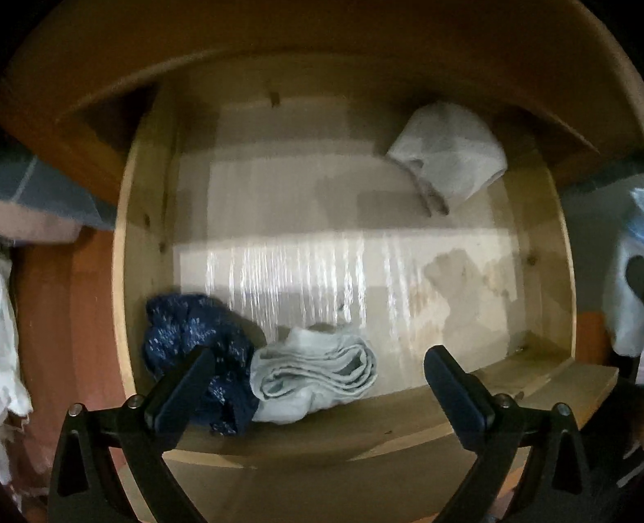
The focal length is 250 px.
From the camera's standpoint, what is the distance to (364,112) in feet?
0.723

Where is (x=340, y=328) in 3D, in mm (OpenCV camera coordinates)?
(14, 51, 187)

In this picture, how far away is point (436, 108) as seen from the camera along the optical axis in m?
0.179

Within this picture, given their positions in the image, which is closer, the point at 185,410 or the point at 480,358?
the point at 185,410

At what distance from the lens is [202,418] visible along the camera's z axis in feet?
0.352

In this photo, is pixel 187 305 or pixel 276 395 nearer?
pixel 276 395

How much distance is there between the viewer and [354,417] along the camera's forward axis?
0.487 feet

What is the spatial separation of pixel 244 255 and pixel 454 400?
0.168 meters

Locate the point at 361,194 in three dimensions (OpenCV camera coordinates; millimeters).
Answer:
(34, -56, 206)

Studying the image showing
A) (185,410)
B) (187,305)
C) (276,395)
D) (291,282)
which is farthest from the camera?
(291,282)

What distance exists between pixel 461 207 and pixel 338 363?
19.0 cm

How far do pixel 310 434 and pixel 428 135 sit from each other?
9.60 inches

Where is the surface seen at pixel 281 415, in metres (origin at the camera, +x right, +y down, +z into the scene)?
(-0.024, 0.089, 0.125)

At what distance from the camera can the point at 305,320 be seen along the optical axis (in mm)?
185

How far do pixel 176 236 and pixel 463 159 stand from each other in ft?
0.802

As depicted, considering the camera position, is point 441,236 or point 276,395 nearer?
point 276,395

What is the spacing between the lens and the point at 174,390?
66 millimetres

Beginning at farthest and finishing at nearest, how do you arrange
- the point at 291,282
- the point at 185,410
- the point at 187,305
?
the point at 291,282
the point at 187,305
the point at 185,410

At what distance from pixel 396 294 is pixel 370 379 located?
3.37 inches

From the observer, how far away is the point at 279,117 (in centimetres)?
21.0

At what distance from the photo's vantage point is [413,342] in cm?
19.0

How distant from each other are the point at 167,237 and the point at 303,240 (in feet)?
0.358

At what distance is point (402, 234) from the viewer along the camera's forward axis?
0.670 feet
